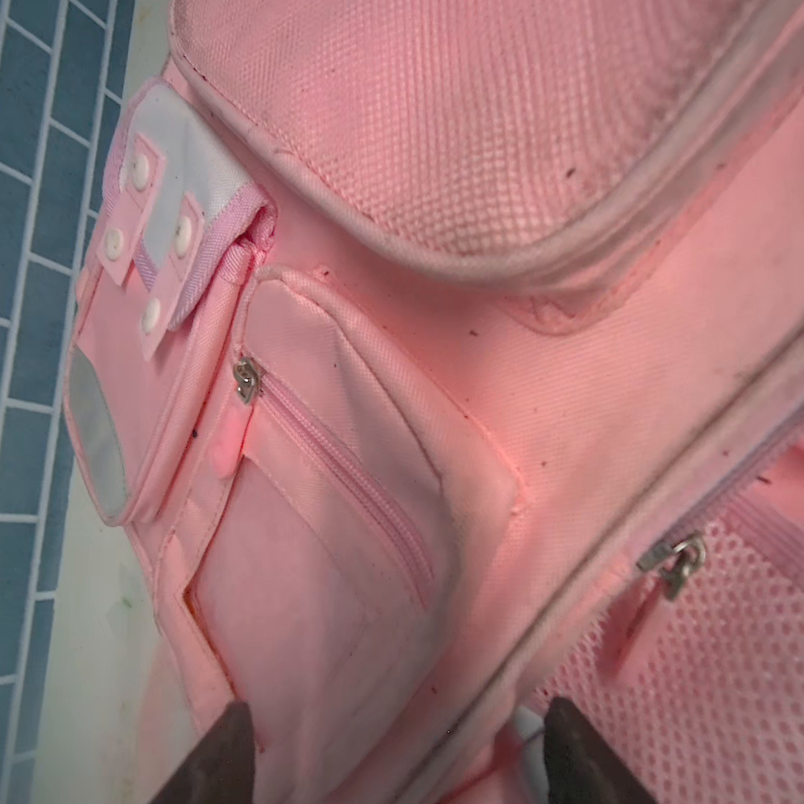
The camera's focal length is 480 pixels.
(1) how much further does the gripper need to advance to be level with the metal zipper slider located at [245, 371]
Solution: 0.106 meters
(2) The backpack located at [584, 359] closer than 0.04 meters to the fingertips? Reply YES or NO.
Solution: NO
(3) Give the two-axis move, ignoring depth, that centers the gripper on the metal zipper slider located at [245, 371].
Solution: 0.057 meters left; 0.026 meters up
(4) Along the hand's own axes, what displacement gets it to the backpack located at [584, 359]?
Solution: 0.040 meters right; 0.054 meters up; 0.037 meters forward
